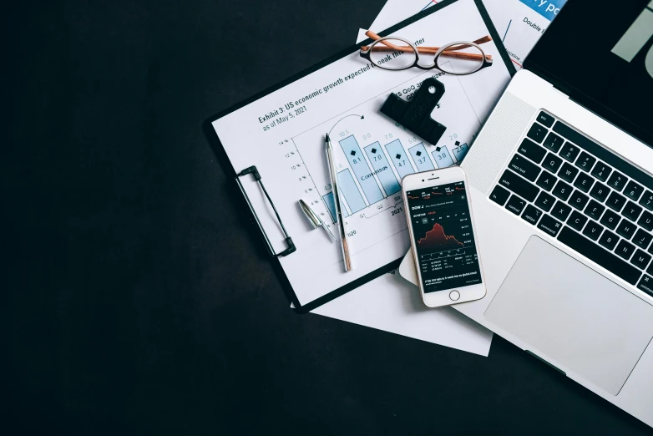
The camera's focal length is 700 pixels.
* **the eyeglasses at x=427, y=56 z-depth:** 73.4 cm
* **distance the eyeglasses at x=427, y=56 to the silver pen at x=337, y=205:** 18.4 cm
